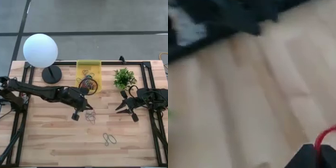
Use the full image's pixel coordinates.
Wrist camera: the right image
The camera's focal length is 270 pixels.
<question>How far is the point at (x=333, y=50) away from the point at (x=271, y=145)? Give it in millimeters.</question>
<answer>About 177 millimetres</answer>
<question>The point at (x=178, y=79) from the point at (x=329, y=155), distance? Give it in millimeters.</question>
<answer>About 423 millimetres</answer>
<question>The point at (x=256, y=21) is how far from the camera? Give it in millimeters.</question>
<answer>About 222 millimetres</answer>
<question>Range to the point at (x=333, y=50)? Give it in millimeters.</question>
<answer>About 396 millimetres</answer>
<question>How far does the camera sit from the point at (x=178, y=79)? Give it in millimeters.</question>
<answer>About 483 millimetres</answer>
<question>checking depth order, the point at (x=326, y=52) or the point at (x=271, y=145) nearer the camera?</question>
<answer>The point at (x=271, y=145)</answer>
